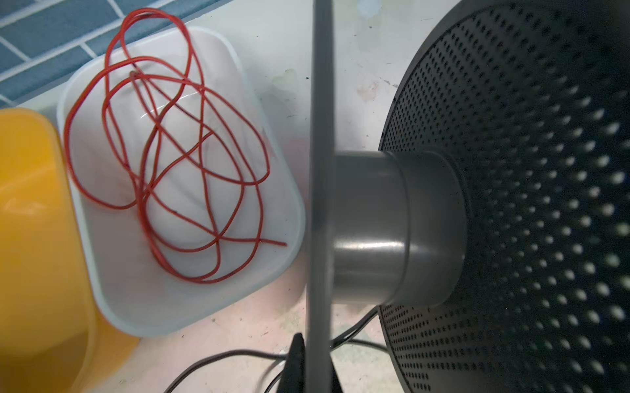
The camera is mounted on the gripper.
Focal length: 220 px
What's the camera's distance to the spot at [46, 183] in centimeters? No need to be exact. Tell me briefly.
Close to 25 centimetres.
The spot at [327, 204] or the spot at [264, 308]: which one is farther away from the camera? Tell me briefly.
My answer is the spot at [264, 308].
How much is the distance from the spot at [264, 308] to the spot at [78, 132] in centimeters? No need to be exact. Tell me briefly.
approx 24 centimetres
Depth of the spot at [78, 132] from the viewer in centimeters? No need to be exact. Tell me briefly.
About 21 centimetres from the camera.
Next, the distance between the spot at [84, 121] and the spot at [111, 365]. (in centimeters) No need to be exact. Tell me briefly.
Roughly 21 centimetres in a straight line.
